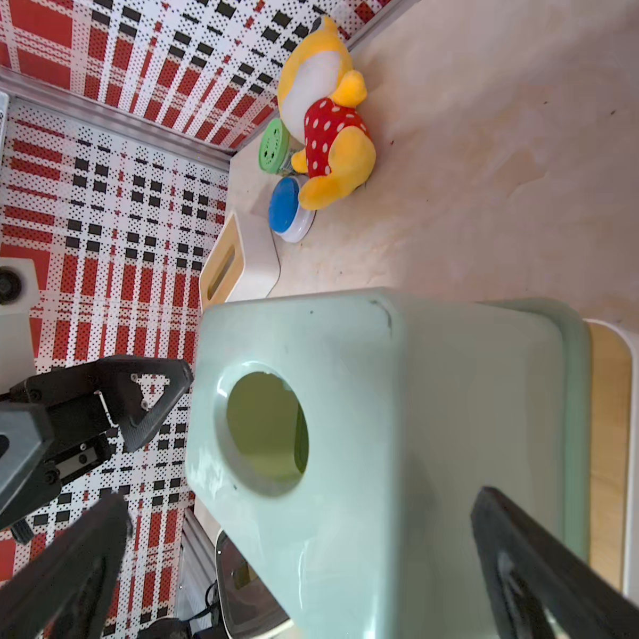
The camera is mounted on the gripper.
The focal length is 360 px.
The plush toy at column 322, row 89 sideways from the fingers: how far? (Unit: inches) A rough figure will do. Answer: I'd say 1 inch to the right.
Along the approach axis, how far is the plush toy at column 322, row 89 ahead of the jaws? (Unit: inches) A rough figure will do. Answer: Around 15 inches to go.
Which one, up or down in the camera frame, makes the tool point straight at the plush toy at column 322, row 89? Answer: Move the hand up.
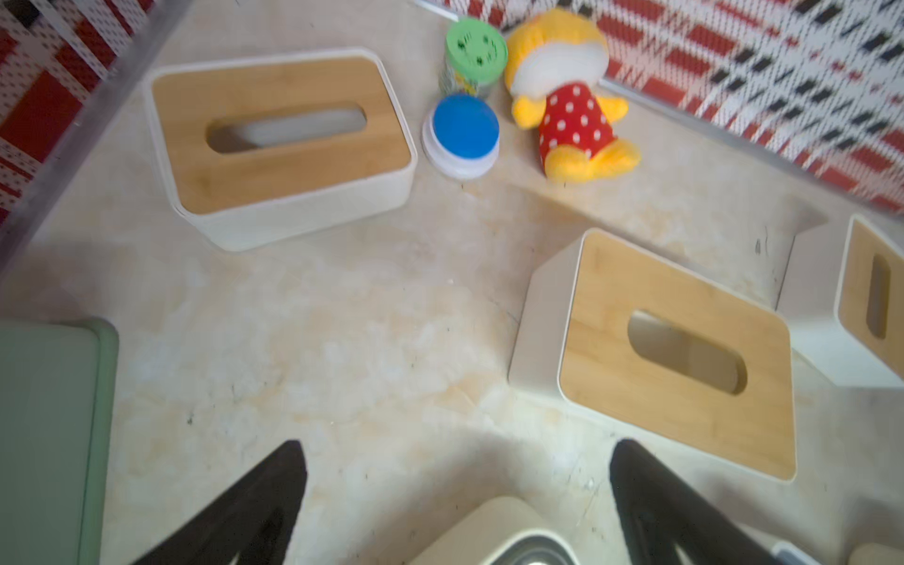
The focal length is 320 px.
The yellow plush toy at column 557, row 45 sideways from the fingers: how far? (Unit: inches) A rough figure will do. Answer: I'd say 4 inches to the right.
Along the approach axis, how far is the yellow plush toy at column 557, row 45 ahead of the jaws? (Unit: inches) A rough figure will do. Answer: Around 13 inches to go.
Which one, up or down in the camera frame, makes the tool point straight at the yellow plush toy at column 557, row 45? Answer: Move the hand up.
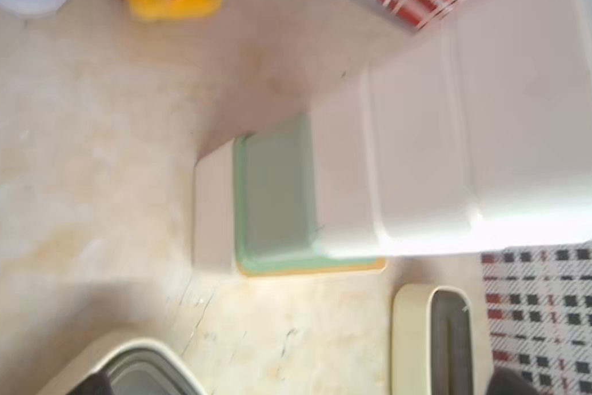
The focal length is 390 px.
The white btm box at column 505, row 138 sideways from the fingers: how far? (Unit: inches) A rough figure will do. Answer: I'd say 4 inches to the right.
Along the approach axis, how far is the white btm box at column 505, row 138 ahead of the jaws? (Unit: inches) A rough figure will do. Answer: Around 4 inches to go.
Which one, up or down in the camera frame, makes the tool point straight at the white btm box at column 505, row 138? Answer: Move the hand up.
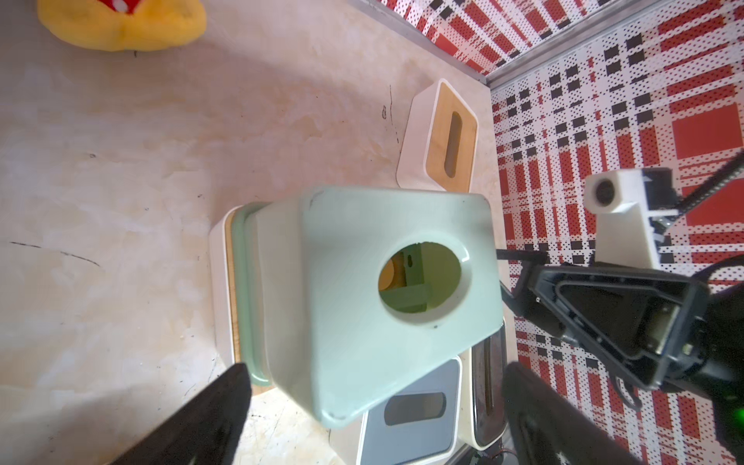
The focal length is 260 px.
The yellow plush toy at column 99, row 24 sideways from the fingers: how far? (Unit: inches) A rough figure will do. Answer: I'd say 8 inches to the left.
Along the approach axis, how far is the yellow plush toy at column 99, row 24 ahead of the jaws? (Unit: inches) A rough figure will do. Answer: Around 6 inches to go.
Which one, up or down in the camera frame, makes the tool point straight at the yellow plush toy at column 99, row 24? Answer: Move the hand up.
